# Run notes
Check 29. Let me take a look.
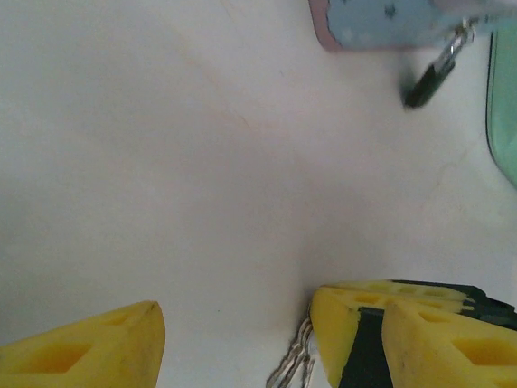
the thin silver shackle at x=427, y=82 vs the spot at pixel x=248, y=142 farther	The thin silver shackle at x=427, y=82
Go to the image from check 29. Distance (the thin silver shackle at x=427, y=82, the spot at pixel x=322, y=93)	8.2 cm
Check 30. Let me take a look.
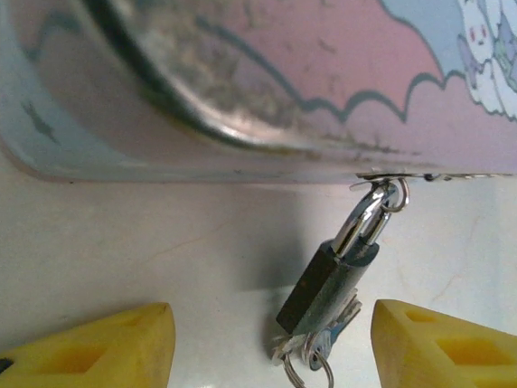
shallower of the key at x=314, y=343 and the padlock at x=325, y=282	The padlock
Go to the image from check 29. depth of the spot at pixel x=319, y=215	18.2 cm
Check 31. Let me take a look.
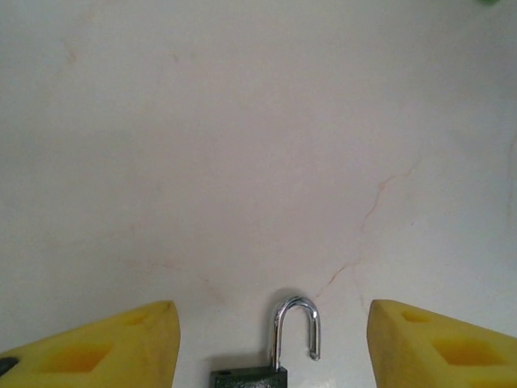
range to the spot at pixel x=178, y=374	14.6 cm
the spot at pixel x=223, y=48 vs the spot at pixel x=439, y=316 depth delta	9.9 cm
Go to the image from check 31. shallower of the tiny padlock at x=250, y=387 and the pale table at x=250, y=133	The tiny padlock
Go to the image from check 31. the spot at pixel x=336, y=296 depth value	17.6 cm
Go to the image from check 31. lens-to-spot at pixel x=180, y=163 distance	16.0 cm
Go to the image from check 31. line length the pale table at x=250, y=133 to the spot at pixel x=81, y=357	12.3 cm
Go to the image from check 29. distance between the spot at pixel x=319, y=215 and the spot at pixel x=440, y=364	12.0 cm
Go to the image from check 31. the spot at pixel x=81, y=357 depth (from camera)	7.4 cm
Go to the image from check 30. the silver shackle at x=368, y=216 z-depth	9.4 cm
